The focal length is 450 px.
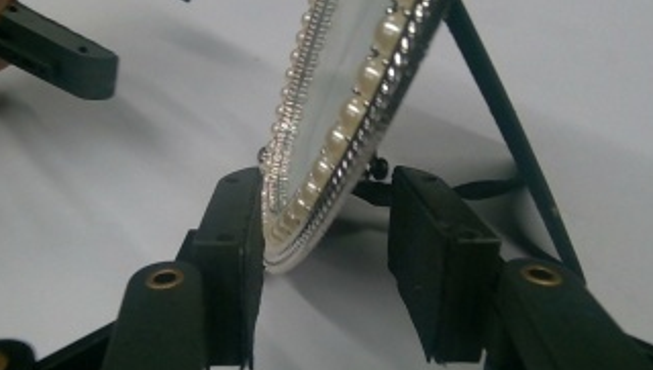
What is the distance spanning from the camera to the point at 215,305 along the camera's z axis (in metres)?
0.07

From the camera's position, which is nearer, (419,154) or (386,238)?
(386,238)

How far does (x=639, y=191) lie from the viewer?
197 mm

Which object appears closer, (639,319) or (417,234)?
(417,234)

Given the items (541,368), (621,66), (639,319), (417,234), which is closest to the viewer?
(541,368)

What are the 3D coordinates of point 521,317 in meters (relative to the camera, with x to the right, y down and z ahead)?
(0.027, 0.018, 0.064)

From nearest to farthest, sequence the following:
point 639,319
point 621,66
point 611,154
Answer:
point 639,319 < point 611,154 < point 621,66

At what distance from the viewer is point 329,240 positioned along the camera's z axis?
0.18 metres

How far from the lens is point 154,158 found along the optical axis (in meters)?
0.22

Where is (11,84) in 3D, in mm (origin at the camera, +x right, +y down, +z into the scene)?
(-198, -63, 260)

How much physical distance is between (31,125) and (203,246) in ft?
0.73

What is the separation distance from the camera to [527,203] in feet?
0.64

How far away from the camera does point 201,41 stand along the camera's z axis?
11.13 inches

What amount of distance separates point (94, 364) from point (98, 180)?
165 mm

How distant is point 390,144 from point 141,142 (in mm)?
127

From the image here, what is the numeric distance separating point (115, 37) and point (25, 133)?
0.10 meters

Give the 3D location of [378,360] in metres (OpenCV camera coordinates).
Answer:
(0.017, 0.059, 0.152)

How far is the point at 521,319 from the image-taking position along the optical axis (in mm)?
64

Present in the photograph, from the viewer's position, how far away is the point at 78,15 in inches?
12.32

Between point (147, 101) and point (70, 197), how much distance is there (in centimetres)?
7.2

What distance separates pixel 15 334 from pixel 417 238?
0.16 m

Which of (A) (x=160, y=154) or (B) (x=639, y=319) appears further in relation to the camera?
(A) (x=160, y=154)

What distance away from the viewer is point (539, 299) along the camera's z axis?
0.07m
